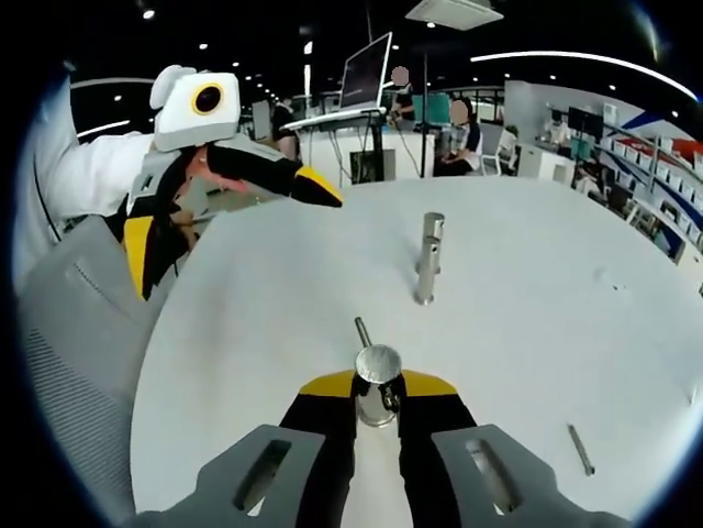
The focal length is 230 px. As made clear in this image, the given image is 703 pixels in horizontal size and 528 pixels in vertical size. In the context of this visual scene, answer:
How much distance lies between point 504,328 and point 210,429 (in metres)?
0.248

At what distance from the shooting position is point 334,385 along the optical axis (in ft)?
0.300

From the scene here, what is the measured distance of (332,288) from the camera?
229mm

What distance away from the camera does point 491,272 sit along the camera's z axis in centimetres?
23.5

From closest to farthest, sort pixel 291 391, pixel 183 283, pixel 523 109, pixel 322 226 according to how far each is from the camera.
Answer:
pixel 291 391, pixel 183 283, pixel 322 226, pixel 523 109

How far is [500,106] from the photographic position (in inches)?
140.39

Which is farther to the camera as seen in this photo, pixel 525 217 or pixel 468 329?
pixel 525 217

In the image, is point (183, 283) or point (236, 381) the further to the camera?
point (183, 283)

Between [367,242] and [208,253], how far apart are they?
24.9 centimetres

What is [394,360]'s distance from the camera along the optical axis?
9.4 centimetres

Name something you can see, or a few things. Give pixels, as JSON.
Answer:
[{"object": "loose cotter pin", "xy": [580, 449]}]

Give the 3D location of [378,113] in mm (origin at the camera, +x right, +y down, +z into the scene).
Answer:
(34, -393, 497)

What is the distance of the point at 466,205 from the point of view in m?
0.394

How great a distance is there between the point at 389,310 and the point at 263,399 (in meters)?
0.127

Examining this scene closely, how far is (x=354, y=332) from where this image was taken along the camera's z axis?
184 mm

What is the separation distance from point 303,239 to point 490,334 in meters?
0.257

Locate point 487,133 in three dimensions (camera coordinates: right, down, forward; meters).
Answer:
(1.315, -1.458, 1.953)

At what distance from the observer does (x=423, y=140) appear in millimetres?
1583
